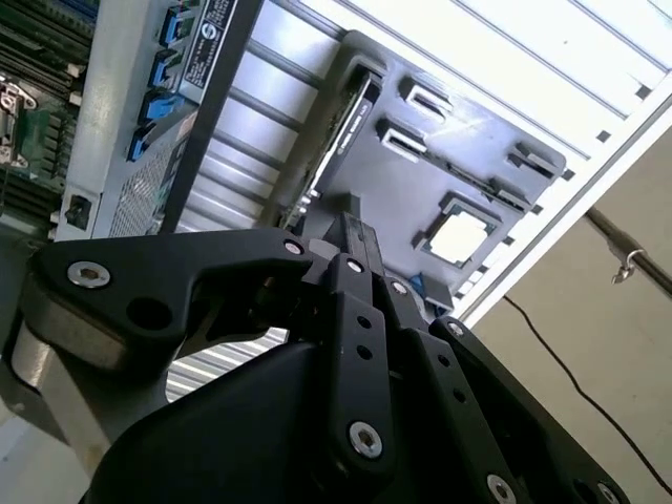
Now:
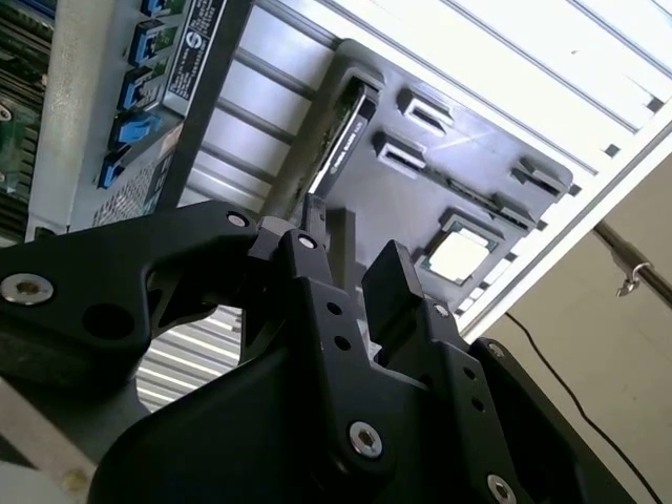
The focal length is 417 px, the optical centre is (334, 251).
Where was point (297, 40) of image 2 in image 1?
[305, 32]
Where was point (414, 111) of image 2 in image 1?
[415, 98]
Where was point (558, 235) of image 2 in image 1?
[552, 220]
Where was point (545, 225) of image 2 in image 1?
[541, 209]
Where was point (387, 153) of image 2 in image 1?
[390, 138]
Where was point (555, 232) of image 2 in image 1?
[550, 216]
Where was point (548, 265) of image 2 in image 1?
[544, 248]
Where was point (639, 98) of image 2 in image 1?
[629, 85]
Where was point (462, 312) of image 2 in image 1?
[462, 295]
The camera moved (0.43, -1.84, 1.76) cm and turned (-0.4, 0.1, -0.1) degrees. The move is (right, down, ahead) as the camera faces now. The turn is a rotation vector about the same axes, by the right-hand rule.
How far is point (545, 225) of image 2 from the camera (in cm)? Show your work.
In image 1: (541, 209)
Lens distortion: small
With the camera's turn undone = (541, 209) rotated by (0.4, -0.1, 0.1) degrees = (540, 206)
Shift in y = 206 - 225 = -19 px
Pixels from centre = 206 - 251 = -45 px
Depth = (focal length * move down - pixels from centre * move ahead) / shift = (417 * (-1.84) - (-45) * 1.76) / (-19) = (-767.28 - (-79.2)) / (-19) = -688.08 / (-19) = 36.2 cm
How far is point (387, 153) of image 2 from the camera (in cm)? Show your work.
In image 1: (390, 138)
Lens distortion: small
With the camera's turn undone = (390, 138) rotated by (0.4, -0.1, 0.1) degrees = (390, 135)
Shift in y = 135 - 153 = -18 px
Pixels from centre = 135 - 251 = -116 px
Depth = (focal length * move down - pixels from centre * move ahead) / shift = (417 * (-1.84) - (-116) * 1.76) / (-18) = (-767.28 - (-204.16)) / (-18) = -563.12 / (-18) = 31.3 cm
